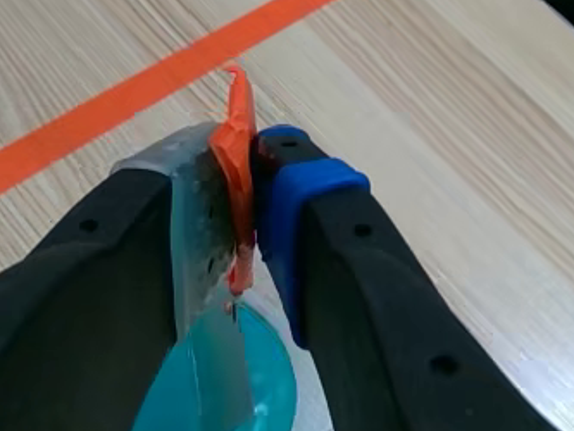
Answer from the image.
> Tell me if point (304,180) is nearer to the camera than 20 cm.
Yep.
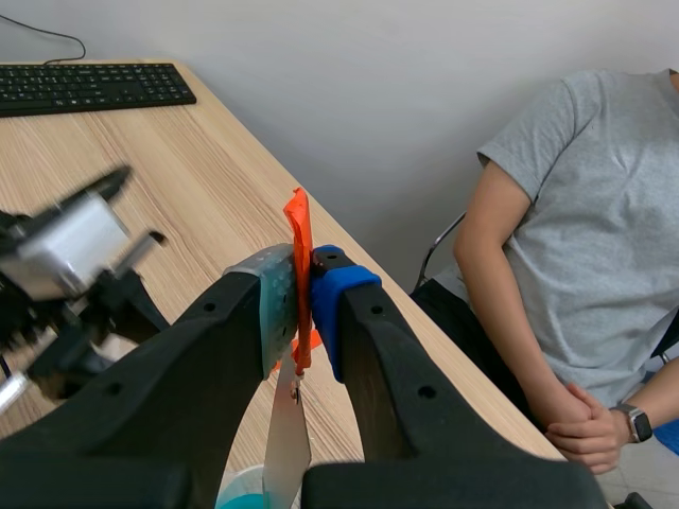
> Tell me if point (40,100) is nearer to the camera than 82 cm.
Yep.
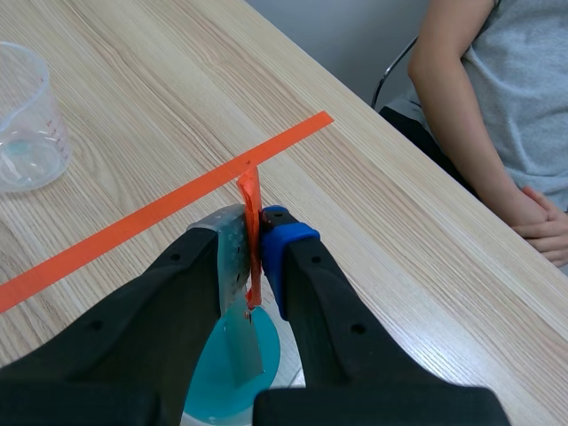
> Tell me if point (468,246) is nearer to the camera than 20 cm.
Nope.
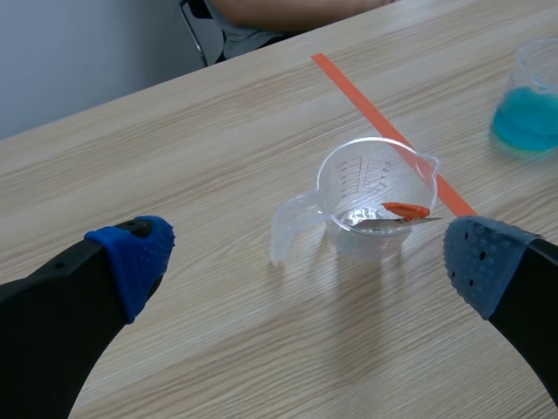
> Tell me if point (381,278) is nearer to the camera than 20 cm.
Nope.
